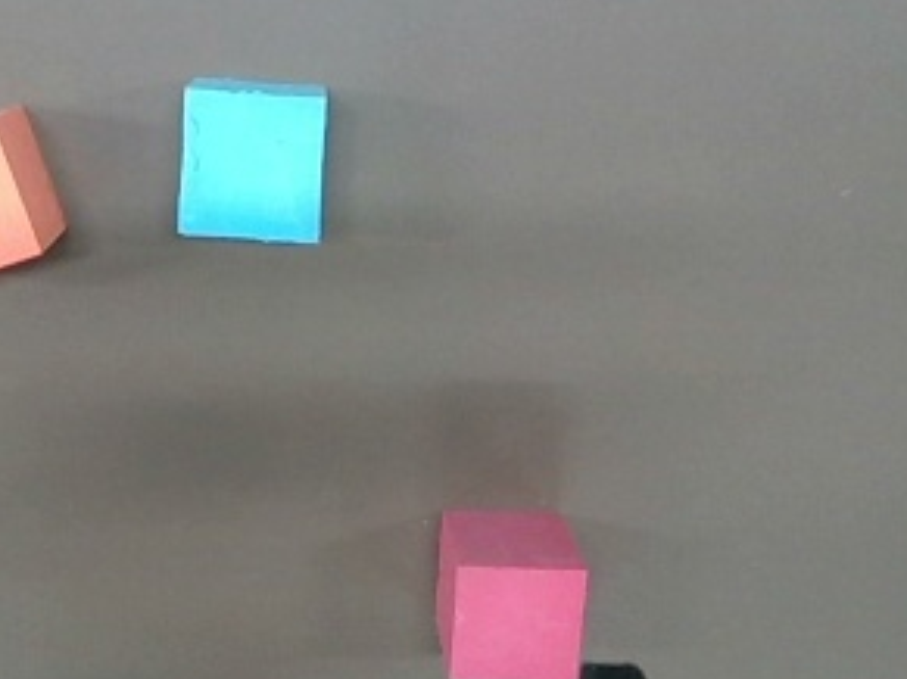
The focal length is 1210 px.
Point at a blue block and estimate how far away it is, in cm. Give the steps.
Location: (254, 135)
Edge pixels: (248, 237), (257, 82)
Apparent size = sqrt((257 - 248)^2 + (237 - 82)^2) = 155 px
Actual size ≈ 6.4 cm
Distance from the camera = focal length * actual size / apparent size = 1210 * 6.4 / 155 = 50.0 cm
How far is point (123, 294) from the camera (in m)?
0.566
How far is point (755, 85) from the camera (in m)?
0.547
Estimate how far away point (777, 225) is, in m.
0.561
